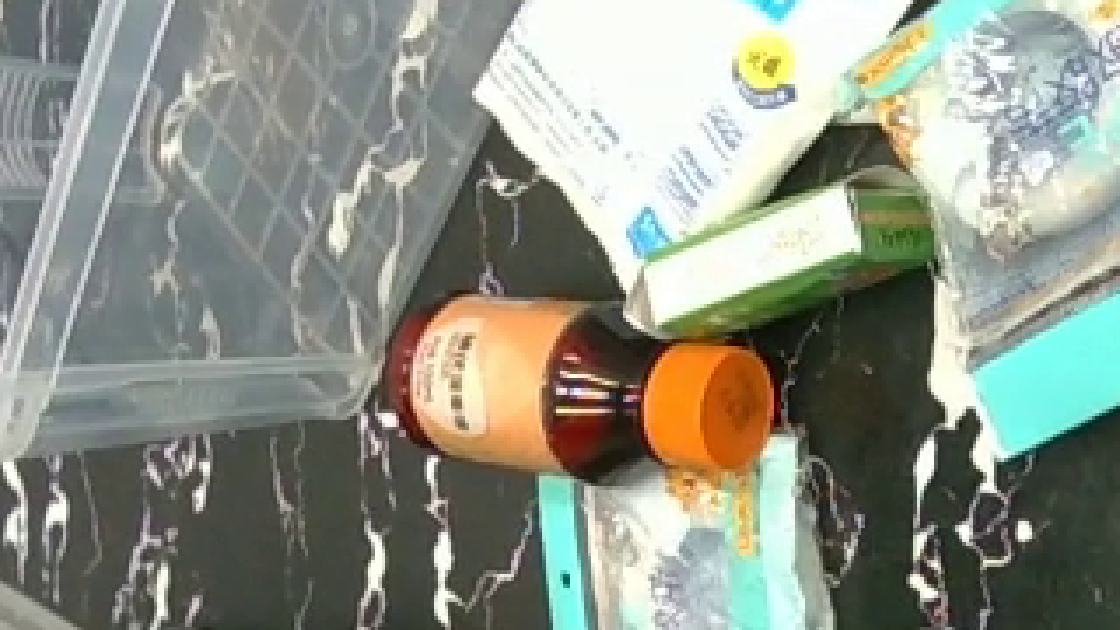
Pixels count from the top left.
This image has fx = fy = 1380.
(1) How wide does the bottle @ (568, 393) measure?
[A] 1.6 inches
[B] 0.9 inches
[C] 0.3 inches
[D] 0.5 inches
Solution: A
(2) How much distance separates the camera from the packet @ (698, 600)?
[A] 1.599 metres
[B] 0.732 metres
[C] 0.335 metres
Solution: C
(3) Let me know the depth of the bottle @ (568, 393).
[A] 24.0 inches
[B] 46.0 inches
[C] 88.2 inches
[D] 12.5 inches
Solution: D
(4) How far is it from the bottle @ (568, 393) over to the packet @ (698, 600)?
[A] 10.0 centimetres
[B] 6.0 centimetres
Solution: B
